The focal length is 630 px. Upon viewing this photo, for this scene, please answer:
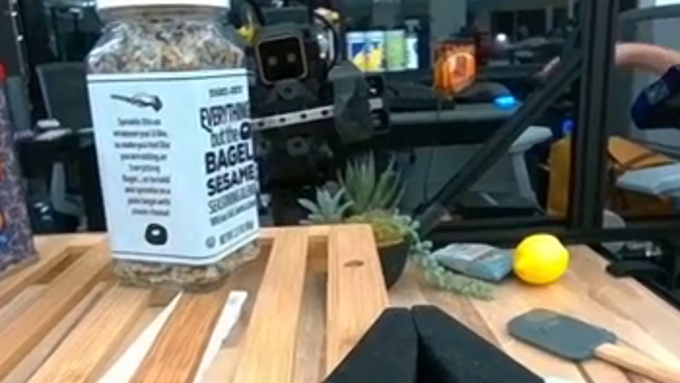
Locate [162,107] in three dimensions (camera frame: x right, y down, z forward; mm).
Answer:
(-72, -34, 260)

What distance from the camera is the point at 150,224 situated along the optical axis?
0.267 metres

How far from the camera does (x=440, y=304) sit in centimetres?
55.6

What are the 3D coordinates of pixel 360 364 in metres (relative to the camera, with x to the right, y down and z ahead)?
(0.003, 0.022, 0.080)

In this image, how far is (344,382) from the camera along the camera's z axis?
0.074 meters

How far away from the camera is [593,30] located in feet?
2.370

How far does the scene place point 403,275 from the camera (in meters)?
0.624

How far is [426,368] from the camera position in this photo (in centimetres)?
8.7

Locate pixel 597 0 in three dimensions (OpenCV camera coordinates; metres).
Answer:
(0.290, -0.214, 0.718)

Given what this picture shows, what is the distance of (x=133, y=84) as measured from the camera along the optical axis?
0.860 feet

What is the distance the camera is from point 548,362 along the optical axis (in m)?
0.445

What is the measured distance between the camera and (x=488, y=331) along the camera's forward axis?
1.633 ft
